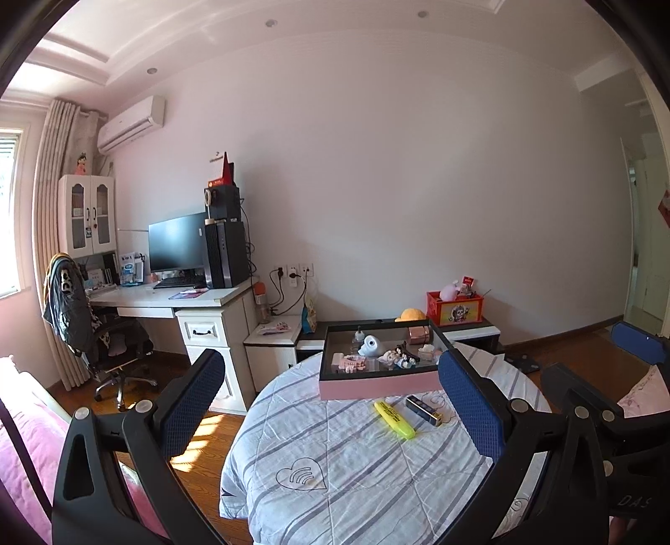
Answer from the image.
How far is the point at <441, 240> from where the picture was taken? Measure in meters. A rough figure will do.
1.52 meters
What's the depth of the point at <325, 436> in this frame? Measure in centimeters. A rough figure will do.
34 centimeters
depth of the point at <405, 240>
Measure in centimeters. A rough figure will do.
154 centimeters
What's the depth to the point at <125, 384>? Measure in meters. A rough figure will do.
1.40 meters
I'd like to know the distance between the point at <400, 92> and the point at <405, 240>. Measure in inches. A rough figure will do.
41 inches
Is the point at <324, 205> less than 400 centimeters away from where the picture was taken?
Yes
